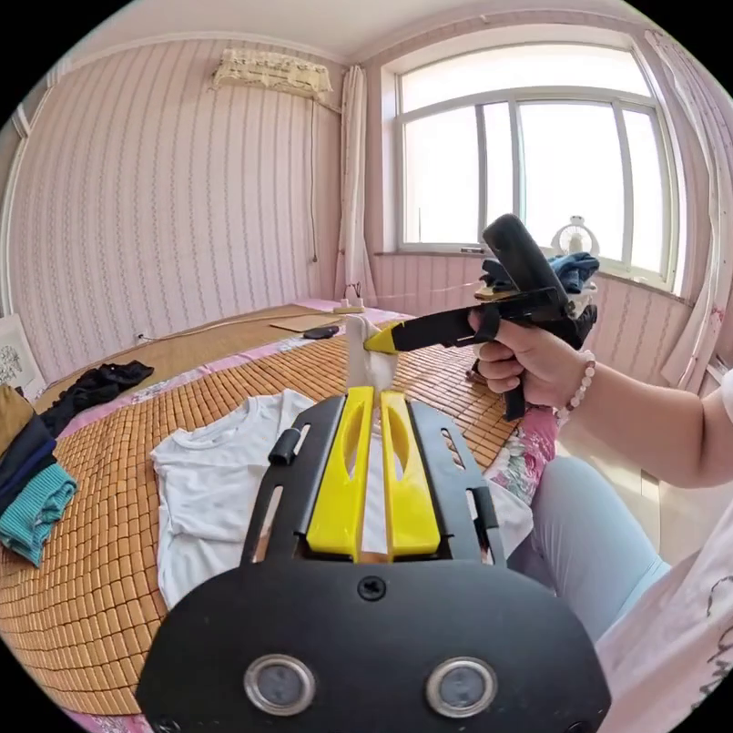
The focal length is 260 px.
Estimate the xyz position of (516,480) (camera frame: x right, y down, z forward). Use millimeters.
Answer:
(283, 211, 400)

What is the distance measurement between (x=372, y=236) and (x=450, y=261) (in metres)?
0.844

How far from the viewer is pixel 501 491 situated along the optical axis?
37.4 centimetres

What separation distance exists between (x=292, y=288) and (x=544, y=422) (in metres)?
2.230

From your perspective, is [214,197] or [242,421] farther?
[214,197]

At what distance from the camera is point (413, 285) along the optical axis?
219.1 centimetres

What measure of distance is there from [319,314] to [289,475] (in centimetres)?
170.7

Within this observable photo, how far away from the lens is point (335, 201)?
222.6 cm

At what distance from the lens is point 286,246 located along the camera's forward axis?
2.089m

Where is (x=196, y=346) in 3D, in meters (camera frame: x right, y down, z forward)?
(-0.956, -0.128, 1.264)

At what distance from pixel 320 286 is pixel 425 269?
1.023m

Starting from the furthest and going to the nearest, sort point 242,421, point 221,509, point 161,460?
point 242,421 → point 161,460 → point 221,509

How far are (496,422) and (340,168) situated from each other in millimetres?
2676

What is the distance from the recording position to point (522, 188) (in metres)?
1.392

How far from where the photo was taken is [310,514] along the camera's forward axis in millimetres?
64

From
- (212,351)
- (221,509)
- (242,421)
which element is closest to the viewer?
(221,509)

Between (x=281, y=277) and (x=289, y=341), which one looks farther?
(x=281, y=277)

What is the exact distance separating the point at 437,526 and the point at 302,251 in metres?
2.489

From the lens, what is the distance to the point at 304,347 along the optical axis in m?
1.107

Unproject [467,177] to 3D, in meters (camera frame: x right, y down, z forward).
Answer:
(0.791, -1.564, 1.675)

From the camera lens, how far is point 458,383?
0.734m

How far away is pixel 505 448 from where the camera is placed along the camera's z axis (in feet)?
1.549

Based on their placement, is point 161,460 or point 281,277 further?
point 281,277
